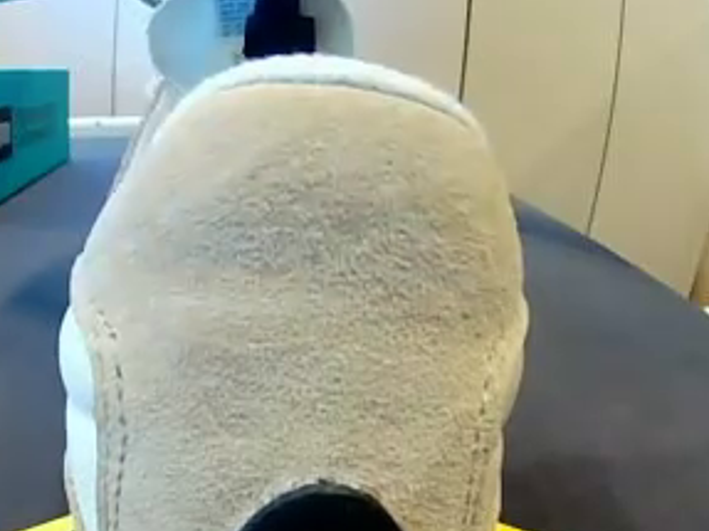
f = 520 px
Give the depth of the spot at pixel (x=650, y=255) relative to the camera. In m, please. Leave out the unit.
2.564
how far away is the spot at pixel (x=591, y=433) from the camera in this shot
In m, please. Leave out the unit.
0.206
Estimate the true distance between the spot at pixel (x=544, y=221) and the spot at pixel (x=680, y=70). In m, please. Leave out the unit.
2.402
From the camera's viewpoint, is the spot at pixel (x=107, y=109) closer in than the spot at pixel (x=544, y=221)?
no
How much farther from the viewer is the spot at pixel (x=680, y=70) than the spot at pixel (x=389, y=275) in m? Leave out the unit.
2.147
